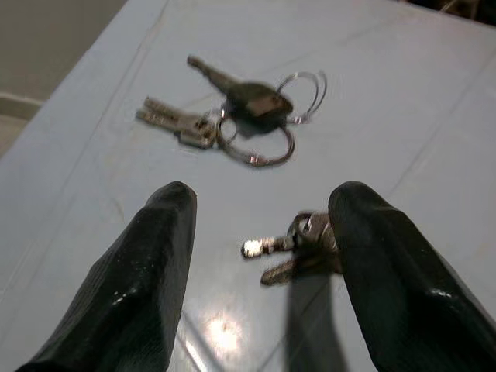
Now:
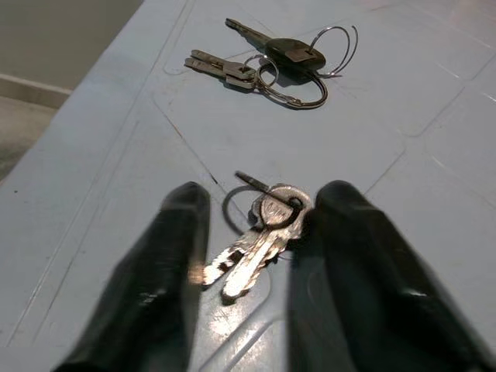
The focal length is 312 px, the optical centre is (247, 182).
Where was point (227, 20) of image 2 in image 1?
[189, 58]
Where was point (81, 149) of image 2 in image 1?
out of view
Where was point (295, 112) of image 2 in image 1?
[257, 171]
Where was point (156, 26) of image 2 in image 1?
[107, 68]
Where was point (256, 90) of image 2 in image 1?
[214, 146]
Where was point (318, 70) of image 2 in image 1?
[285, 117]
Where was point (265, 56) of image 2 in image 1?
[227, 104]
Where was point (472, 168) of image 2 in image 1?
[444, 229]
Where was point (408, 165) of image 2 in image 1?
hidden
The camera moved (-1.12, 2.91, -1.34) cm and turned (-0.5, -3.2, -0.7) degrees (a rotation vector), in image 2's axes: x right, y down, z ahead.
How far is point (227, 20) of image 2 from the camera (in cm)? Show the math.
Match in image 1: (189, 58)
Lens distortion: small
Without the rotation = (189, 58) rotated by (0.5, 3.2, 0.7) degrees = (208, 55)
Disparity in y = 55 - 20 = 35 px
Pixels from centre = 55 - 182 = -127 px
Depth = (focal length * move down - pixels from centre * move ahead) / disparity = (312 * 2.91 - (-127) * (-1.34)) / 35 = (907.92 - 170.18) / 35 = 737.74 / 35 = 21.1 cm
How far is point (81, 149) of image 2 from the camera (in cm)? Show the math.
Match in image 1: out of view, so can't triangulate
Depth by eye ~ 11.3 cm
